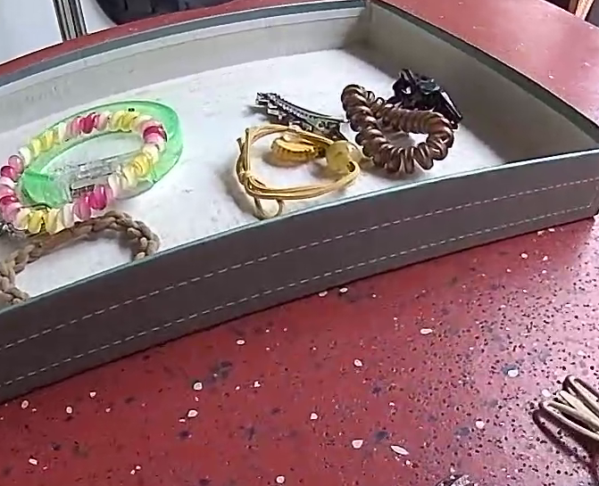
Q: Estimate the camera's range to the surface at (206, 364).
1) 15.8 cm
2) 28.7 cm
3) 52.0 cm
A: 1) 15.8 cm
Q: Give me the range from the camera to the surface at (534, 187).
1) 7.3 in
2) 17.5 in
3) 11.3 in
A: 1) 7.3 in
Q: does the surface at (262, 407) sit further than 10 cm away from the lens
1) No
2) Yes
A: 2) Yes
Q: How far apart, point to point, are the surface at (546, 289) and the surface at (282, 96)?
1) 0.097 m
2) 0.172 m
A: 2) 0.172 m
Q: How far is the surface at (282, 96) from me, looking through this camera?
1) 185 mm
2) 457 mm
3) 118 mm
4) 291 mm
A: 4) 291 mm
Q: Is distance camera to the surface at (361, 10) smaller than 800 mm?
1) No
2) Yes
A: 2) Yes
